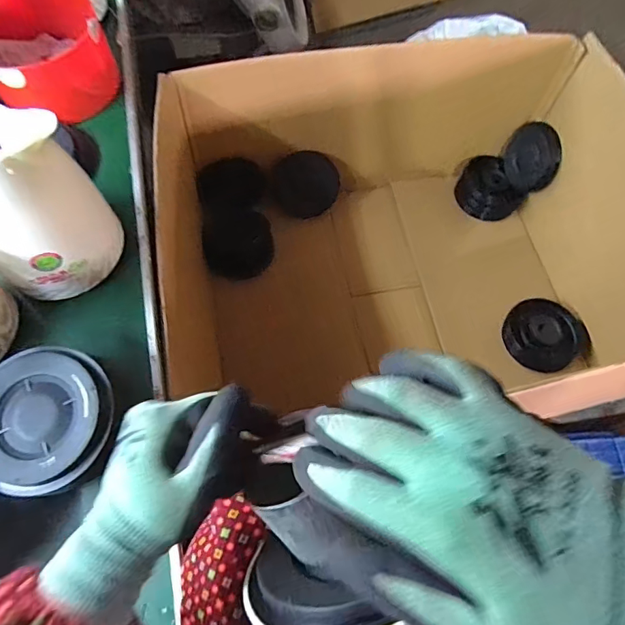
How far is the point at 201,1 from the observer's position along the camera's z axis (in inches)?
46.53

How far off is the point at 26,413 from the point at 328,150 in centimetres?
79.8

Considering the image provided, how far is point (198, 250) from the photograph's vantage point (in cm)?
99.1

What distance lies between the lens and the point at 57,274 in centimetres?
54.3

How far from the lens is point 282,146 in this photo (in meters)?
1.01

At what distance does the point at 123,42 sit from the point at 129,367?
57.7 centimetres

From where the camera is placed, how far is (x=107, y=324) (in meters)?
0.59

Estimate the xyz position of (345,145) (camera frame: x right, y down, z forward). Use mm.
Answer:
(73, -369, 1043)

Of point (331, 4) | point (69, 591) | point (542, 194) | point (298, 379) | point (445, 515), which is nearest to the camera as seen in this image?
point (445, 515)

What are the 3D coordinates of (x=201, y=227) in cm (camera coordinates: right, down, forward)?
(-23.7, -18.2, 100.5)

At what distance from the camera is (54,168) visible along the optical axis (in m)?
0.49

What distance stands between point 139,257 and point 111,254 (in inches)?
1.38

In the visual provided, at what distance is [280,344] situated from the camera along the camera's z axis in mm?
1001

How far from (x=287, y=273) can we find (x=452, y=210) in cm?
45.4

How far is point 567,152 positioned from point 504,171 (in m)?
0.15

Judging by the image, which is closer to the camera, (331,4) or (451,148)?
(451,148)

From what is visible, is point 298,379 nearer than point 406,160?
Yes

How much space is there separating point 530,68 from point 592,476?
109.0 cm

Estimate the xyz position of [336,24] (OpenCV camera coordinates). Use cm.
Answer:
(8.9, -106.7, 174.9)

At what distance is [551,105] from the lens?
1.03 metres

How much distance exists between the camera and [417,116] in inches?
44.57

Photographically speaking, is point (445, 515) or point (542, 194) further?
point (542, 194)

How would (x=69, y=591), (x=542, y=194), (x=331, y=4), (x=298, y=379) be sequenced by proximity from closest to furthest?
1. (x=69, y=591)
2. (x=298, y=379)
3. (x=542, y=194)
4. (x=331, y=4)
